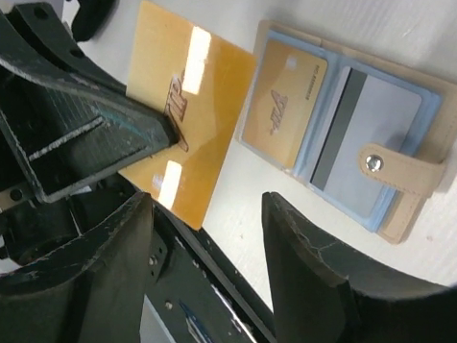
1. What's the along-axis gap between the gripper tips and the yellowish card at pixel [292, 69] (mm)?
152 millimetres.
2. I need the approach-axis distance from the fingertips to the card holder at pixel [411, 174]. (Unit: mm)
53 millimetres.
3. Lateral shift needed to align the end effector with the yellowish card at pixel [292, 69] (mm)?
Right 60 millimetres.
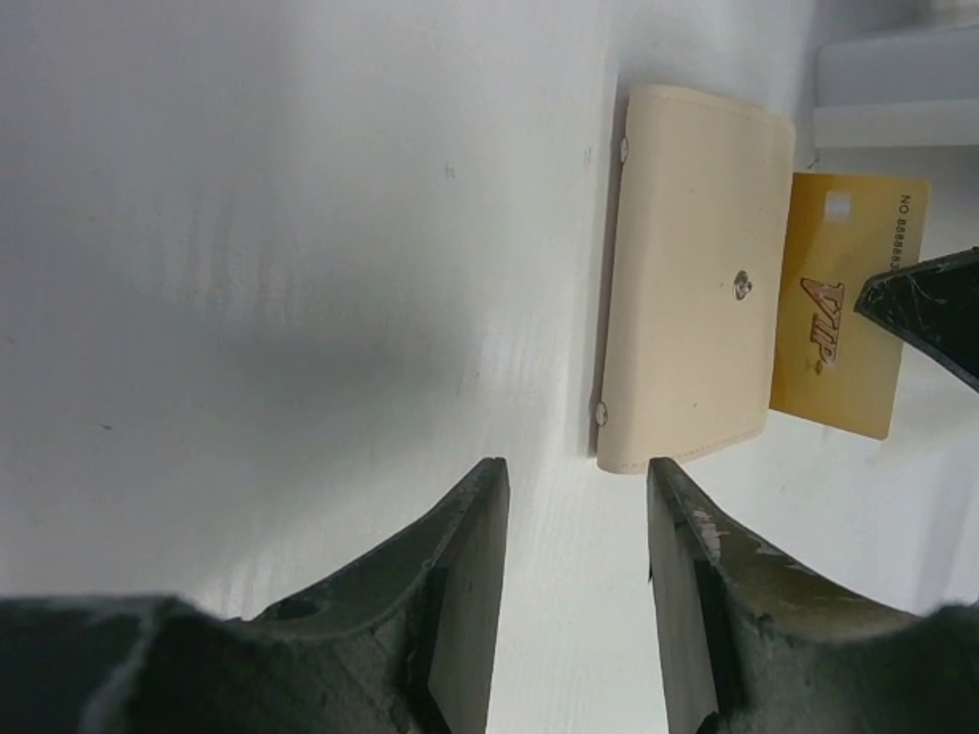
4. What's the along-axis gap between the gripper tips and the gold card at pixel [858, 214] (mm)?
99 millimetres.
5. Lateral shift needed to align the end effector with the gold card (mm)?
Right 90 millimetres.
